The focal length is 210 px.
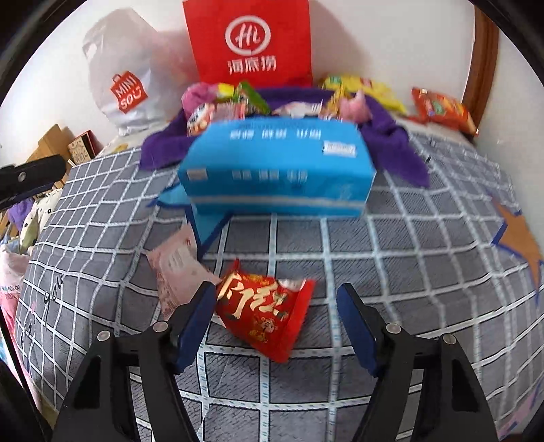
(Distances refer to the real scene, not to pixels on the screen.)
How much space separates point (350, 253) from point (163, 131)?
290mm

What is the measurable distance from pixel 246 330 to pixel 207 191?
0.373ft

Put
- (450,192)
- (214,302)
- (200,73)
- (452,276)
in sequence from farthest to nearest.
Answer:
(200,73) → (450,192) → (452,276) → (214,302)

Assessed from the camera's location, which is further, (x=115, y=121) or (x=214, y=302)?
(x=115, y=121)

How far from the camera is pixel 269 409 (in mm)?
94

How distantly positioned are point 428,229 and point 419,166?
0.084 meters

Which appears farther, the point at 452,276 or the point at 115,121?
the point at 115,121

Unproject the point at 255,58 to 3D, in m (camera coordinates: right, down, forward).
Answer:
(-0.038, -0.319, 0.289)

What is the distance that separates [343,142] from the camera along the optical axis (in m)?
0.151

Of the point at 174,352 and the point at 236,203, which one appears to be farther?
the point at 236,203

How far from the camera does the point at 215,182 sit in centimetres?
15.7

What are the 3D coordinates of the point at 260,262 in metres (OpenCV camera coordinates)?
(-0.012, 0.024, 0.159)

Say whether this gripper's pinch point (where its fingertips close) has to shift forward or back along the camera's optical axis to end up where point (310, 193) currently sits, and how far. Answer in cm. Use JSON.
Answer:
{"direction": "forward", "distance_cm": 2.8}

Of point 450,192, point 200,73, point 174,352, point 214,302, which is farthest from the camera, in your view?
point 200,73

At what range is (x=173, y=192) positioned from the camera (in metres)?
0.215

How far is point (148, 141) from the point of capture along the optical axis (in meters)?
0.240

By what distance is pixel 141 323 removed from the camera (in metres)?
0.125

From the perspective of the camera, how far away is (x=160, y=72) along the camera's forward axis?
0.275 m

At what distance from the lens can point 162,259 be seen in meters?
0.150

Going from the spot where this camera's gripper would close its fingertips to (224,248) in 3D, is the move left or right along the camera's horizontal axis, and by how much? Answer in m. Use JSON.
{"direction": "left", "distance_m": 0.044}

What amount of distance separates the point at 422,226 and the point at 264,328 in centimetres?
16.8

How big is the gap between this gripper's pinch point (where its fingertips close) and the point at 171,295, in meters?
0.075

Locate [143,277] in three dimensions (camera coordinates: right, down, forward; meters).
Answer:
(-0.115, 0.040, 0.152)

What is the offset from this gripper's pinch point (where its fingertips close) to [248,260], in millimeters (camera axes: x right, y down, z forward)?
(-23, -14, 32)

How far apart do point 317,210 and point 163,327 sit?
14.2cm

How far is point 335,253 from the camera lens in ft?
0.522

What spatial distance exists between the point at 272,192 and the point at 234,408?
15.7cm
